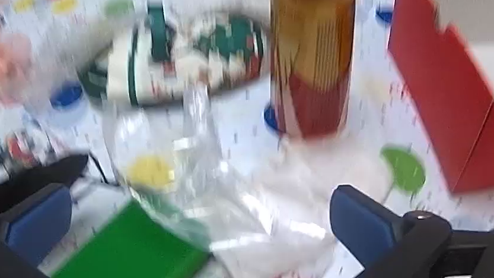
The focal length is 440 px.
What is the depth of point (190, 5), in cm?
55.7
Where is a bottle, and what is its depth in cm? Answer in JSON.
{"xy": [312, 32], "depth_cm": 30.2}
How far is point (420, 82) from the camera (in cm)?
36.8
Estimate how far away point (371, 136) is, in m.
0.365
